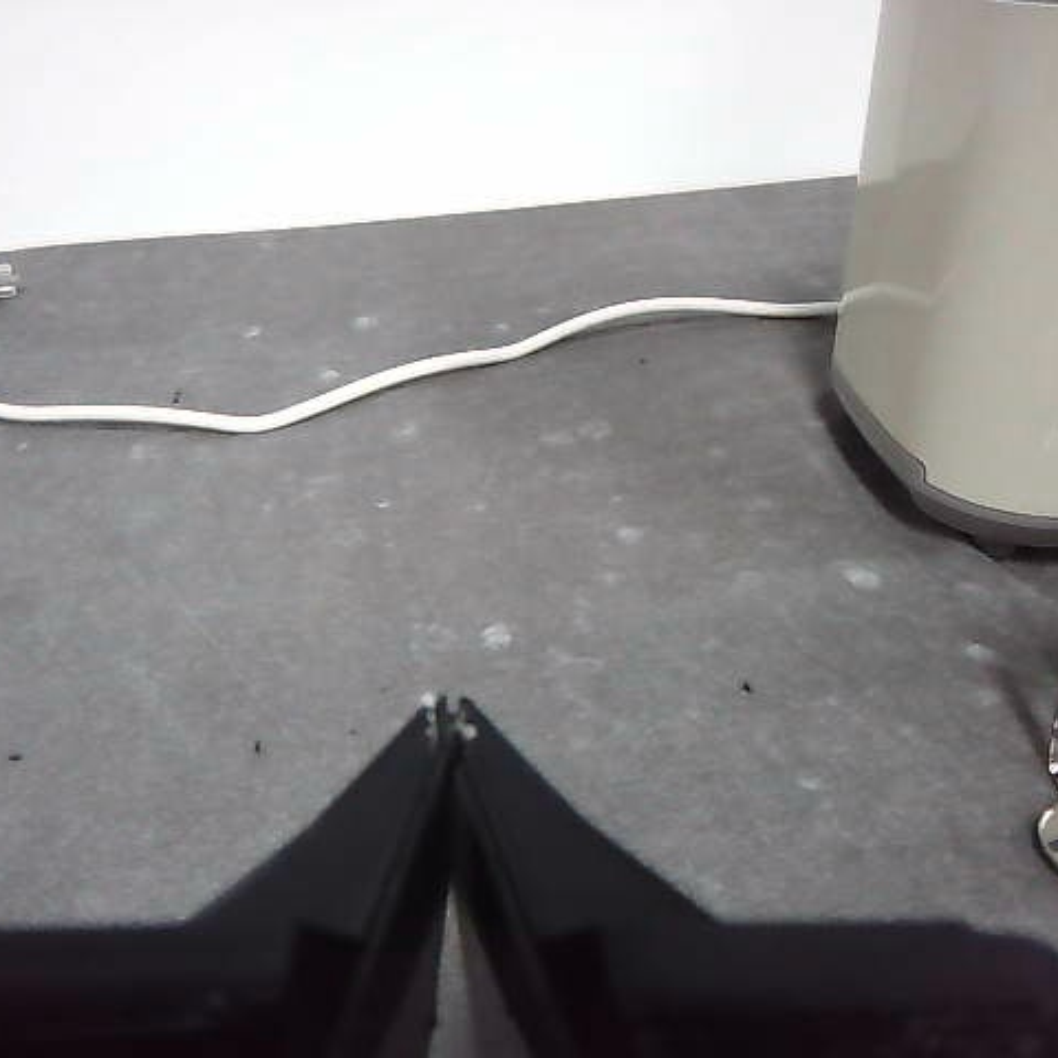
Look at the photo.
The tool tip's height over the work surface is 0.11 m.
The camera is 0.21 m above the work surface.
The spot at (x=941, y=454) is 0.04 m above the work surface.
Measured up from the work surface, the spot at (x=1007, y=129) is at 0.14 m.
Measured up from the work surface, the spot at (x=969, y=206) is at 0.11 m.
